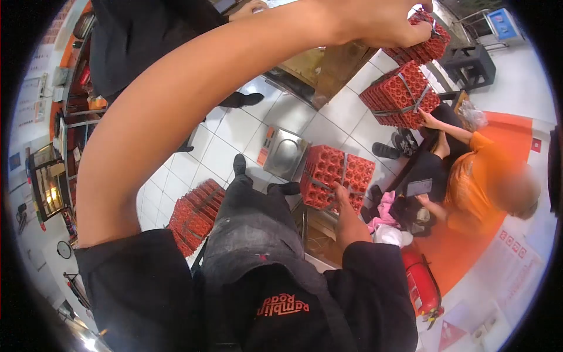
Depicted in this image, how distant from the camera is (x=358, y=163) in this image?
80.4 centimetres

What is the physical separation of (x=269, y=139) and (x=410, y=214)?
1051 millimetres

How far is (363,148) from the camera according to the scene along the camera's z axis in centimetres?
129.7

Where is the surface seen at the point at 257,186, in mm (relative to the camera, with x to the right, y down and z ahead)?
(-217, 110, 1359)

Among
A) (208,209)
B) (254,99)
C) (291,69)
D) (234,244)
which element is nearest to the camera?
(234,244)

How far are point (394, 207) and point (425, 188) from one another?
0.820ft

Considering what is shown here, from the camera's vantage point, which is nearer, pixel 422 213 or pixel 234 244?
pixel 234 244

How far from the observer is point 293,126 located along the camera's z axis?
1310 millimetres

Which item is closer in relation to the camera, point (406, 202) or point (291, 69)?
point (291, 69)

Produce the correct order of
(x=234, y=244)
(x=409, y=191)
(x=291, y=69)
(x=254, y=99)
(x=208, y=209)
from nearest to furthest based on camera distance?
(x=234, y=244)
(x=291, y=69)
(x=409, y=191)
(x=208, y=209)
(x=254, y=99)

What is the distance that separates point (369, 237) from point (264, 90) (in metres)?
1.251

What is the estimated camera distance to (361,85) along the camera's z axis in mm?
1165

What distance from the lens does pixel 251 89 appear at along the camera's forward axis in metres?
1.253

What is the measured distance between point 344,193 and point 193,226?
975mm

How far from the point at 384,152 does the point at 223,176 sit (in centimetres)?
133.9

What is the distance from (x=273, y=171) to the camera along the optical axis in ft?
4.394

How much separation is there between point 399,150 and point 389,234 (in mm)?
733

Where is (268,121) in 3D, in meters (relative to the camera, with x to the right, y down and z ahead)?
(-0.136, -0.382, 1.330)

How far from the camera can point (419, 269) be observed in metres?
0.726

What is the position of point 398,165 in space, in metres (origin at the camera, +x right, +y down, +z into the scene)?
(0.907, -0.049, 1.265)

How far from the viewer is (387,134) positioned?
1243 millimetres

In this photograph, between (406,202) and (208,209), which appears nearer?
(406,202)

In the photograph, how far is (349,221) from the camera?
0.489 metres
